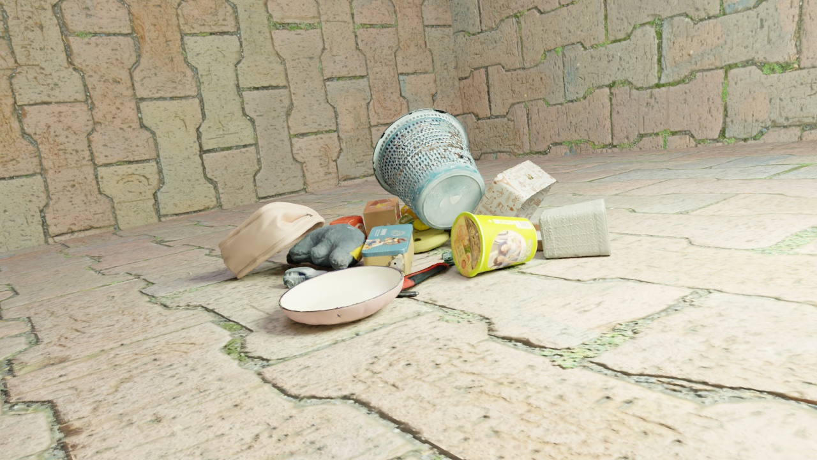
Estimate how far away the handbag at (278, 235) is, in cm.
128.7
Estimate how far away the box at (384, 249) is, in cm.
112.8
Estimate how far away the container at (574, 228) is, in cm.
105.2
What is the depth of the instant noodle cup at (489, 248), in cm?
102.1
